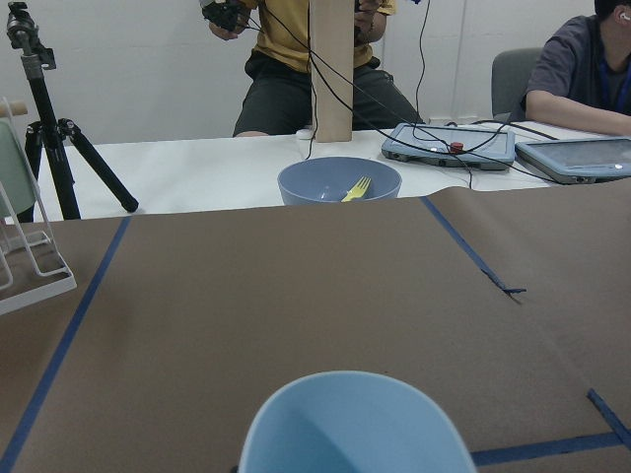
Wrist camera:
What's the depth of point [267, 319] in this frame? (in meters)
~0.414m
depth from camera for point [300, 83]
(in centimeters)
~144.5cm
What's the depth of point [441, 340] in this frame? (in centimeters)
~38.9cm
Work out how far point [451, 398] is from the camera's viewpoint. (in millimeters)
~334mm
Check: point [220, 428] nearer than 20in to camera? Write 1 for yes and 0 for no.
1
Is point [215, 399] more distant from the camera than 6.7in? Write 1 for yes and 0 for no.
1
